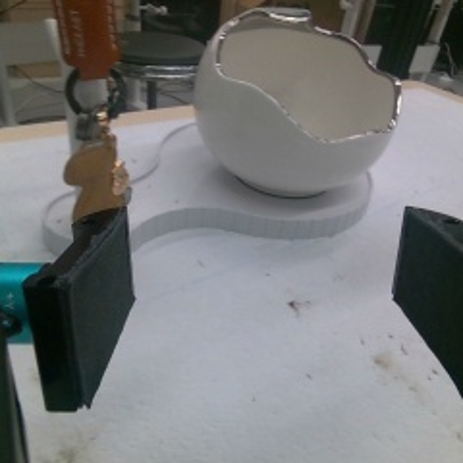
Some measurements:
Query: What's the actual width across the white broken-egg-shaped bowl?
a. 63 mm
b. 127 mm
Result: b.
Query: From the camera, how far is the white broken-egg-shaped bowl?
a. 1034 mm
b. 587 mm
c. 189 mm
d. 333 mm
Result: d.
